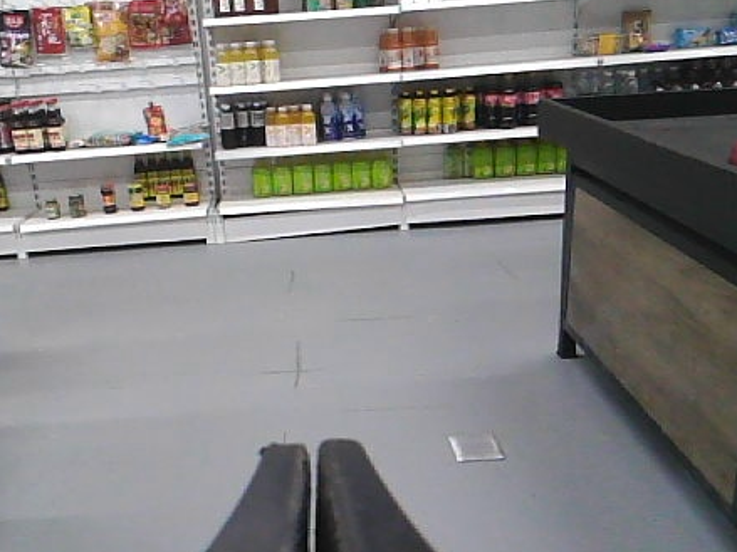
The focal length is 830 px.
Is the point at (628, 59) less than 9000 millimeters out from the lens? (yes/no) yes
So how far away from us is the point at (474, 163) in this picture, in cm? roughly 419.3 centimeters
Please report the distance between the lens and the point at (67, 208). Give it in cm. roughly 411.7 centimeters
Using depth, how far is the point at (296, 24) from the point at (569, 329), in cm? roughly 231.0 centimeters
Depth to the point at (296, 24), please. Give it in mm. roughly 4044 millimeters
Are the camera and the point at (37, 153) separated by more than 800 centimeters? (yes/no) no
